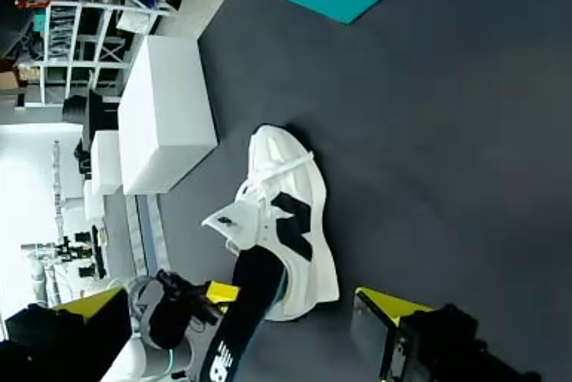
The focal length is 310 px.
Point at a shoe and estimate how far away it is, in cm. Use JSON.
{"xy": [274, 214], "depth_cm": 40.7}
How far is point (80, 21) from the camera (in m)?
3.413
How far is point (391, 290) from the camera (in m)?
0.337
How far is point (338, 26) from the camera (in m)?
0.386
